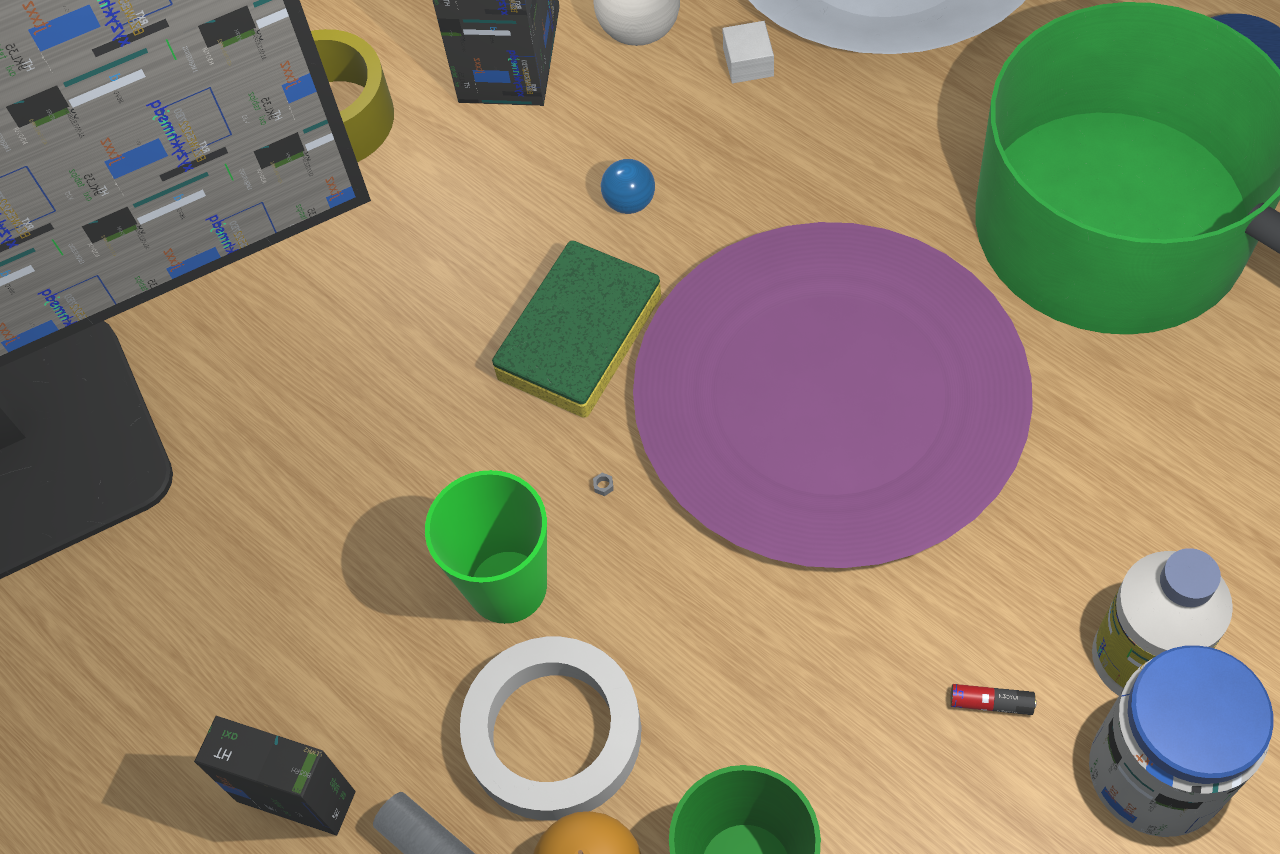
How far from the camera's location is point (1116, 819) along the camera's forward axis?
3.179ft

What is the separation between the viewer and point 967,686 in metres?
1.001

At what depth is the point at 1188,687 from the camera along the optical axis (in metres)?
0.882

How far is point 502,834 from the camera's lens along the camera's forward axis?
0.989 metres

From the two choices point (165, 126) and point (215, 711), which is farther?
point (215, 711)

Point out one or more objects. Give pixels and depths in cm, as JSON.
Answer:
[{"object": "bottle", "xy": [1161, 613], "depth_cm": 91.4}, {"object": "jar", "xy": [1181, 740], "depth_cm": 86.8}]

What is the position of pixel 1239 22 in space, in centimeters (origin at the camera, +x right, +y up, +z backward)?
(44.3, 29.9, -120.3)

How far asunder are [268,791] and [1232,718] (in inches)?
21.21

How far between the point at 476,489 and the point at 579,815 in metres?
0.209

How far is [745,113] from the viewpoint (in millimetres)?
1237

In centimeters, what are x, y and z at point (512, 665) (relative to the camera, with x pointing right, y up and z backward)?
(-8.0, -14.9, -101.5)

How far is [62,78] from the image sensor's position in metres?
0.886

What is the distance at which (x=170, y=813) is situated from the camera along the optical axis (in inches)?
39.72

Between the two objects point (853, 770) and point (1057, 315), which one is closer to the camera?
point (853, 770)

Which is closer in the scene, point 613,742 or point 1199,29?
point 613,742

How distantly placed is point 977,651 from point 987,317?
24.0cm

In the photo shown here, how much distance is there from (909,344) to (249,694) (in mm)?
501

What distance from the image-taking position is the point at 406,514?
3.595 feet
